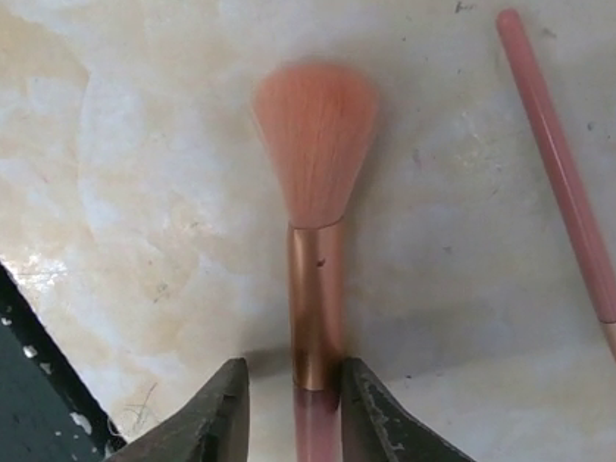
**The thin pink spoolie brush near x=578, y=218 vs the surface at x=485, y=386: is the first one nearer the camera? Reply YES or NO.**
YES

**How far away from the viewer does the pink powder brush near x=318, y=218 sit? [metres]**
0.13 metres

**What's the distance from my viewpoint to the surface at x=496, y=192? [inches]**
5 inches

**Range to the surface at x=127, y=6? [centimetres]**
11 centimetres

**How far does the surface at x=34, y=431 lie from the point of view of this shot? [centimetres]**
16 centimetres

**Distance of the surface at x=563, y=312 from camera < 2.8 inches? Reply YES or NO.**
NO

